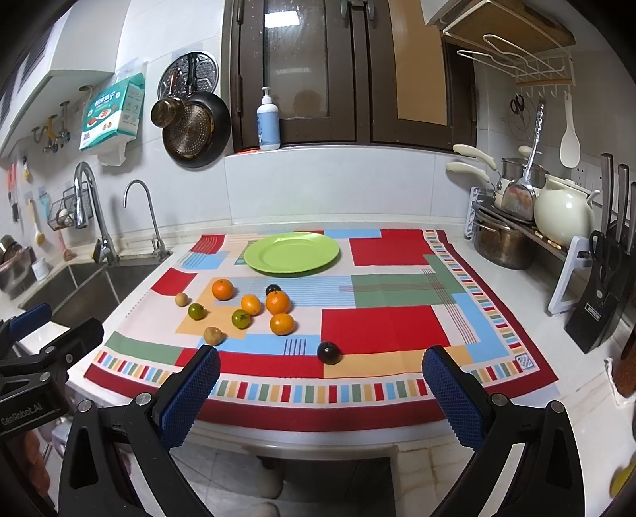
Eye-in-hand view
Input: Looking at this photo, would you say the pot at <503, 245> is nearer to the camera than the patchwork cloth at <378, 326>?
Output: no
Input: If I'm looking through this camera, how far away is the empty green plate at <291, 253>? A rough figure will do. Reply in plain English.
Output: 23 inches from the camera.
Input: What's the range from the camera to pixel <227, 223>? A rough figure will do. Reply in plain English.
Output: The depth is 27 inches.
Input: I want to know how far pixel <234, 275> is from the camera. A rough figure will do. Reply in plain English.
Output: Approximately 20 inches.
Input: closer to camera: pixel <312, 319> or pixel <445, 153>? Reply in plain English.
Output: Pixel <312, 319> is in front.
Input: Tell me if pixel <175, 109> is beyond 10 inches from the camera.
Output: yes
